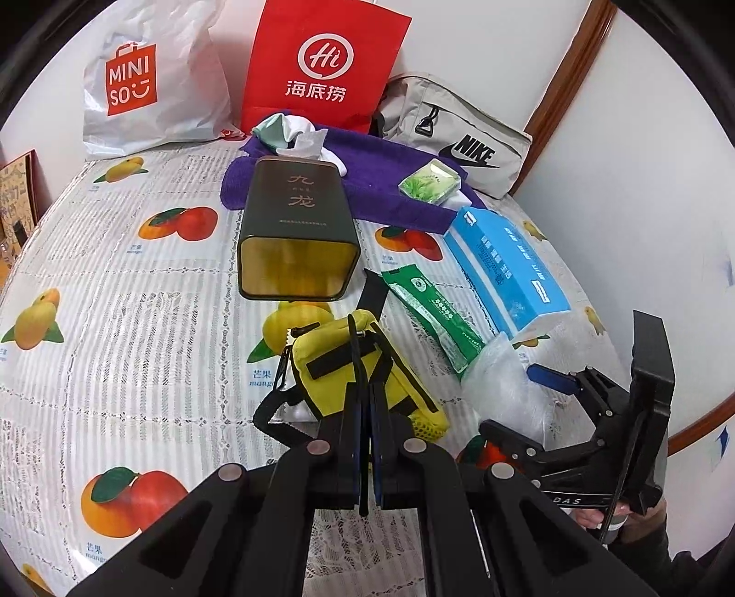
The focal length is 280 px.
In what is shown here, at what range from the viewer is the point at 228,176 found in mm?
227

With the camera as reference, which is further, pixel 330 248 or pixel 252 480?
pixel 330 248

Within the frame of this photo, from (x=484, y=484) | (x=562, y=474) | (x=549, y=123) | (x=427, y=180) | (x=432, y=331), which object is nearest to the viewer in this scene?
(x=484, y=484)

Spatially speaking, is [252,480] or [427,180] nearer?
[252,480]

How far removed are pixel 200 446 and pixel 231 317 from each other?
92mm

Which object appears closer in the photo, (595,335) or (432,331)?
(432,331)

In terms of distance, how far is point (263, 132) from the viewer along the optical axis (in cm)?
27.9

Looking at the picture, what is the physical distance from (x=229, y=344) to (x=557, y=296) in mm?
307

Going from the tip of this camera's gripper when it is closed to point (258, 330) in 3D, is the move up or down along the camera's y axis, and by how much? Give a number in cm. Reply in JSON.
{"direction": "up", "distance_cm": 2.7}

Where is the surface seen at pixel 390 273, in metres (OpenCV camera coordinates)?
(0.025, -0.042, 0.255)

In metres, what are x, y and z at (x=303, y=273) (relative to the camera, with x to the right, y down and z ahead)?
(-0.041, -0.032, 0.190)

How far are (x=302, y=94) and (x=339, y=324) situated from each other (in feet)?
1.311

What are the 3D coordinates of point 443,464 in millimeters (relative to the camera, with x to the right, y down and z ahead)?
(21, 38, 66)

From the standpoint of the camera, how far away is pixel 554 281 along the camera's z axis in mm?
263

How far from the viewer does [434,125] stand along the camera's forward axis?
15.92 inches

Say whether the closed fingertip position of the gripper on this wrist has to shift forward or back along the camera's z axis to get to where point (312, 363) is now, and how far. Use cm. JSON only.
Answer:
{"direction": "forward", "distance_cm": 3.1}

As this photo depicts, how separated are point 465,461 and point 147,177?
442mm

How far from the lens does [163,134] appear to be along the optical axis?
0.253 m

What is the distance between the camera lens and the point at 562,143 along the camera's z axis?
20.16 inches

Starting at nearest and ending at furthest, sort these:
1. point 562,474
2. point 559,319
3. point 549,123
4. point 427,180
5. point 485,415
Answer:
point 562,474 < point 485,415 < point 559,319 < point 427,180 < point 549,123

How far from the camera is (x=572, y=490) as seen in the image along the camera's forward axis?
11.6 centimetres

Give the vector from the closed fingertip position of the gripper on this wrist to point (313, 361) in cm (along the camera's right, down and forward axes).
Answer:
(-2.9, -1.0, 3.2)

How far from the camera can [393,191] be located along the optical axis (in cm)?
35.9

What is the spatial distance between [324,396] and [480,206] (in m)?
0.361

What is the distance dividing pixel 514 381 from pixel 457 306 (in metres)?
0.095

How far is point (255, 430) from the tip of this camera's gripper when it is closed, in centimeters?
7.2

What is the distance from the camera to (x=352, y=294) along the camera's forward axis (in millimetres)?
234
